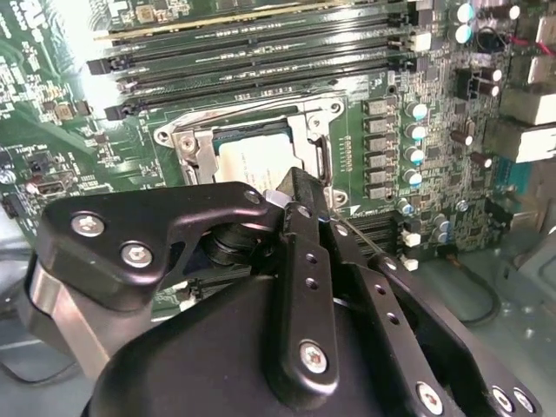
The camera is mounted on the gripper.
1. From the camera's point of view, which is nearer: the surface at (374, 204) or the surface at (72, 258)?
the surface at (72, 258)
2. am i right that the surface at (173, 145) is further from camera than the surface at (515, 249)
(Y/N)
N
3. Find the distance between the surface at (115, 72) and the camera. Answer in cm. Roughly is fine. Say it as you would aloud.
sixteen centimetres
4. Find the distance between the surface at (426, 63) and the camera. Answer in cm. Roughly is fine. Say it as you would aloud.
seventeen centimetres
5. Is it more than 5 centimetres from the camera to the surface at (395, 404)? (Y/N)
Y
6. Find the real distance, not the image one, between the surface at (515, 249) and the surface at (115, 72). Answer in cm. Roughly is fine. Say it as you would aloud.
twenty-seven centimetres
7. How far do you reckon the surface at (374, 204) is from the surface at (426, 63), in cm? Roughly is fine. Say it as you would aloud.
nine centimetres
